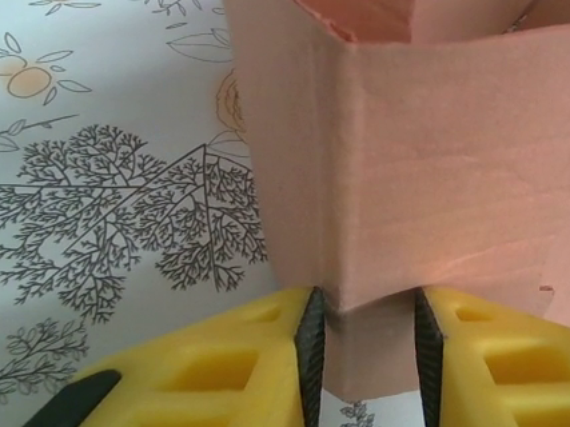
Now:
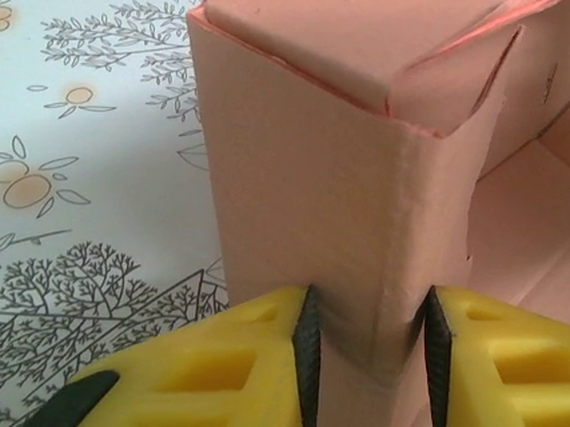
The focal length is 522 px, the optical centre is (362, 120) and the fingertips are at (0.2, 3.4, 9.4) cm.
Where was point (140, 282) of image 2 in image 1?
[150, 156]
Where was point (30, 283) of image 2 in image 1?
[48, 161]
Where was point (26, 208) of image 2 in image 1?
[31, 97]
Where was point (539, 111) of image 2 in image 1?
[513, 2]
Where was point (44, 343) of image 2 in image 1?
[72, 209]
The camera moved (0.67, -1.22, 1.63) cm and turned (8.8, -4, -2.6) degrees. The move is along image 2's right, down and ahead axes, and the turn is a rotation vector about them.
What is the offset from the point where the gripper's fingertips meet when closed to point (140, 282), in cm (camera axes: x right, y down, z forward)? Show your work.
In image 1: (150, 156)
Lens distortion: small
Without the rotation = (150, 156) rotated by (-8.8, 4, 2.6) degrees = (184, 227)
Shift in y = 227 − 282 = -55 px
Pixels from centre = 227 − 120 = 107 px
Depth = (focal length × move down − pixels from centre × move ahead) / shift = (522 × (-1.22) − 107 × 1.63) / (-55) = (-636.84 − 174.41) / (-55) = -811.25 / (-55) = 14.8 cm
Right of the camera = (x − centre x) × depth / focal length = (140 − 362) × 14.8 / 522 = -6.3 cm
Down from the camera = (y − centre y) × depth / focal length = (282 − 120) × 14.8 / 522 = 4.6 cm
From the fingertips = (right, down, depth) − fingertips = (-6.3, 4.6, 14.8) − (0.2, 3.4, 9.4) = (-6.5, 1.2, 5.4) cm
Would closing now pinch that exact spot? no
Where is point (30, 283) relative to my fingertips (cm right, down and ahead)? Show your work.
In image 1: (48, 161)
Lens distortion: small
Without the rotation = (48, 161) rotated by (-8.8, 4, 2.6) degrees = (86, 227)
Shift in x = 86 − 30 = 56 px
Pixels from centre = 86 − 362 = -276 px
Depth = (focal length × move right − pixels from centre × move ahead) / shift = (522 × 0.67 − (-276) × 1.63) / 56 = (349.74 − (-449.88)) / 56 = 799.62 / 56 = 14.3 cm
Right of the camera = (x − centre x) × depth / focal length = (30 − 362) × 14.3 / 522 = -9.1 cm
Down from the camera = (y − centre y) × depth / focal length = (283 − 120) × 14.3 / 522 = 4.5 cm
From the fingertips = (right, down, depth) − fingertips = (-9.1, 4.5, 14.3) − (0.2, 3.4, 9.4) = (-9.3, 1.1, 4.9) cm
Would closing now pinch that exact spot? no
